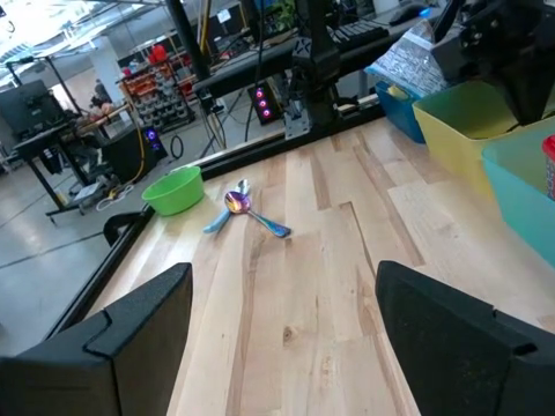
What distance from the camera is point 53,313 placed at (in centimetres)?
244.8

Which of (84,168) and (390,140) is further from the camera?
(84,168)

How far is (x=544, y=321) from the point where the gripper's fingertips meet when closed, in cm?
23.0

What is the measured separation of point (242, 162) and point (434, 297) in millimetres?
717

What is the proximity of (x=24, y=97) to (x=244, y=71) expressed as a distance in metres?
3.422

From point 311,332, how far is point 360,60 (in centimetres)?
96.4

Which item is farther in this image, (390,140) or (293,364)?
(390,140)

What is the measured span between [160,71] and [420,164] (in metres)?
4.795

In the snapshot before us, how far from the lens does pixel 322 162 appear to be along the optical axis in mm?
643

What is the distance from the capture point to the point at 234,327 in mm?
354

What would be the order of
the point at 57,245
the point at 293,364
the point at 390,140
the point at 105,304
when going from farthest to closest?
the point at 57,245
the point at 390,140
the point at 105,304
the point at 293,364

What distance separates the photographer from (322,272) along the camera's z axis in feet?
1.252

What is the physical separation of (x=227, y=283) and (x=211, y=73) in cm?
105.4

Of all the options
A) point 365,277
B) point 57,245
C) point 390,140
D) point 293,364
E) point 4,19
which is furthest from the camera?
point 4,19

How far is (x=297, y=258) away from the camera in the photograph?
0.418 m

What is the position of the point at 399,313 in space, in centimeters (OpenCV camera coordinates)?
(3.0, 2.6, 9.4)

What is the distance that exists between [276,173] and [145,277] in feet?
0.964

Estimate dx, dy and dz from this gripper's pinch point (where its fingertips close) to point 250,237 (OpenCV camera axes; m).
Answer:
(-0.039, 0.019, 0.393)

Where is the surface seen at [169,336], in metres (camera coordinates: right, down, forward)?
(-0.025, 0.029, 0.083)

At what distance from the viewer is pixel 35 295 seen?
279.7cm

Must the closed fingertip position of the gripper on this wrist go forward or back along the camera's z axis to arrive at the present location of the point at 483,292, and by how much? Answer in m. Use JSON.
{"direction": "forward", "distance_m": 0.180}

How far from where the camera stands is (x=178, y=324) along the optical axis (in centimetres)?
9.0

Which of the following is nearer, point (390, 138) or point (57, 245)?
point (390, 138)

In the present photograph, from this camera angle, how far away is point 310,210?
504 mm

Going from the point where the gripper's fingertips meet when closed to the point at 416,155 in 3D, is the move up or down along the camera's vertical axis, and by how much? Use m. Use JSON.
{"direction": "up", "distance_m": 0.094}

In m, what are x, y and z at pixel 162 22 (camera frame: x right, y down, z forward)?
(-1.501, -2.420, 4.778)

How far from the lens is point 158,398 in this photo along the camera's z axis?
7.8 cm
